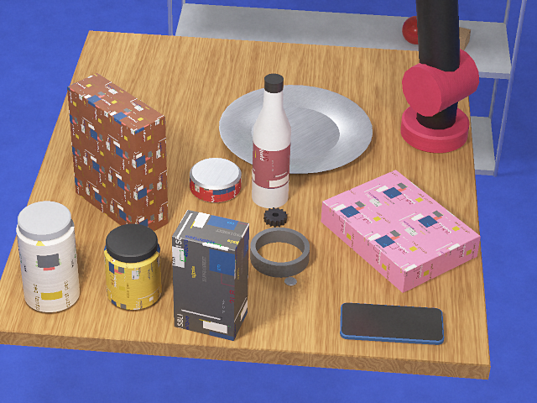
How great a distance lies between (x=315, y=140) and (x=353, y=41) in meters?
1.301

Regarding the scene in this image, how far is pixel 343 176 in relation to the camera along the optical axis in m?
2.203

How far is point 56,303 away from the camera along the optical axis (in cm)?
190.8

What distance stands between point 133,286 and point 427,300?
1.446 feet

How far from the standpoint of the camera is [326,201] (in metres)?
2.079

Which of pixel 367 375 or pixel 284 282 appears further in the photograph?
pixel 367 375

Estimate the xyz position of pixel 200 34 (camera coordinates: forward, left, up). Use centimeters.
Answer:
(353.7, 18.3, 45.3)

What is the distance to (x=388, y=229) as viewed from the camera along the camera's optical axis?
2027 millimetres

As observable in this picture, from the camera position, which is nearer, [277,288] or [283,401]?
[277,288]

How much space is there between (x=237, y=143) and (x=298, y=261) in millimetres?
336

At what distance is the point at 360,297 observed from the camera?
6.454ft

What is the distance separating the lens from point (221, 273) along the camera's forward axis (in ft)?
5.947

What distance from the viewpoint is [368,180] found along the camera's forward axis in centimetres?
219.7

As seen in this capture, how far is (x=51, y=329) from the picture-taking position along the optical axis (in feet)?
6.221

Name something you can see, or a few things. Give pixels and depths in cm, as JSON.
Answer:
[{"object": "bottle", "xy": [271, 148], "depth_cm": 205.6}, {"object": "box", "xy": [210, 274], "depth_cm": 182.2}]

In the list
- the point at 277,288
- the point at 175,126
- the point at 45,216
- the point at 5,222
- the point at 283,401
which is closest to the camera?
the point at 45,216

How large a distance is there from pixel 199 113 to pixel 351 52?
0.358 meters

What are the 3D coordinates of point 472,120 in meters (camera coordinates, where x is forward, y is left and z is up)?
(3.807, -0.595, 0.236)
